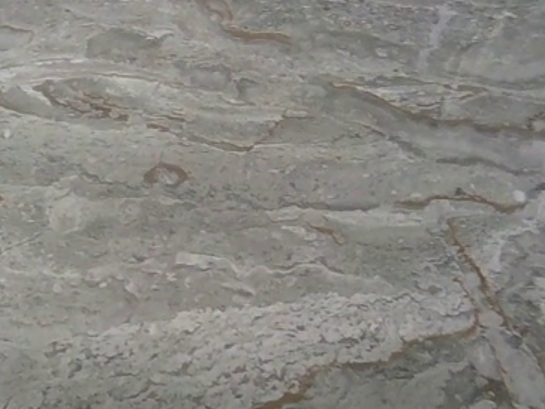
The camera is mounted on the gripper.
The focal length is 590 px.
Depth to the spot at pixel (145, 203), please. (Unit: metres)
0.193
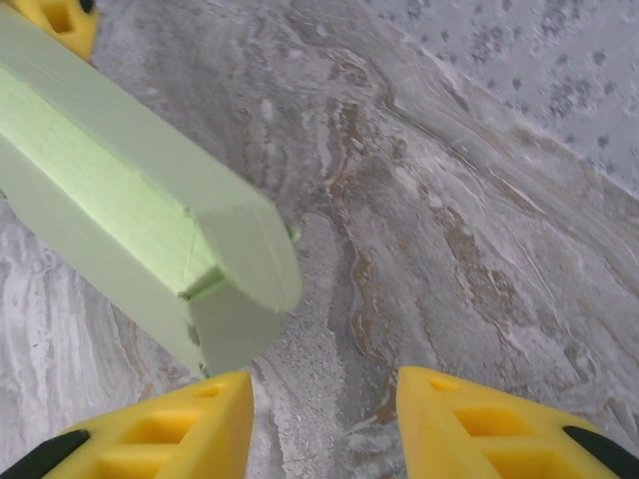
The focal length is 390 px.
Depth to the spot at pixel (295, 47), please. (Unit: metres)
0.465
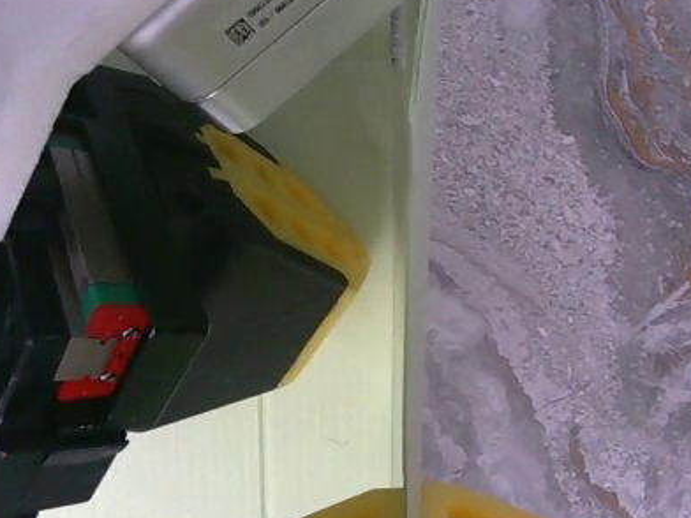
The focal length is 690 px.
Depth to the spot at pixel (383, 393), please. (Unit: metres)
0.203
